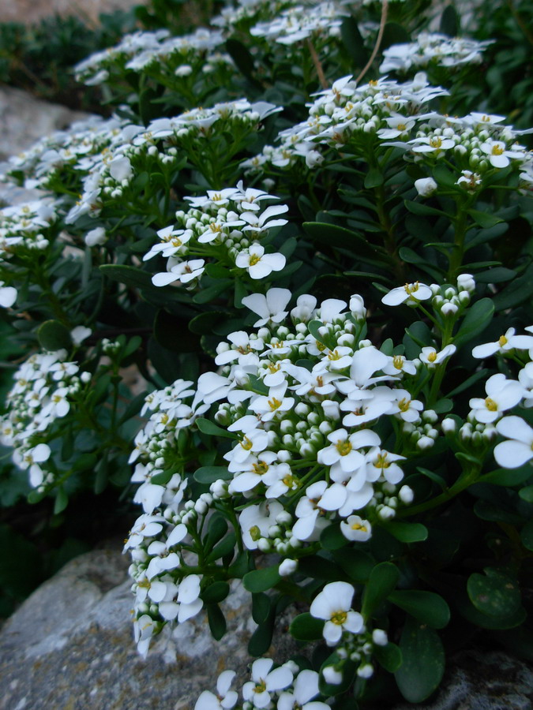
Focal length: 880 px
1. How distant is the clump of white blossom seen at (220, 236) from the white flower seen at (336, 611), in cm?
~10.4 centimetres
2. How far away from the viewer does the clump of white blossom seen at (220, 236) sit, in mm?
The camera is 243 millimetres from the clump of white blossom seen at (220, 236).
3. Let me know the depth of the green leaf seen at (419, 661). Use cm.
It's about 21.9 centimetres away.
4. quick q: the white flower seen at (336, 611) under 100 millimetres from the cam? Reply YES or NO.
NO.
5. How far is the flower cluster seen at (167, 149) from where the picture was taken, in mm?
291 millimetres from the camera.
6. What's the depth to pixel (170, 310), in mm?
I'd estimate 287 millimetres.
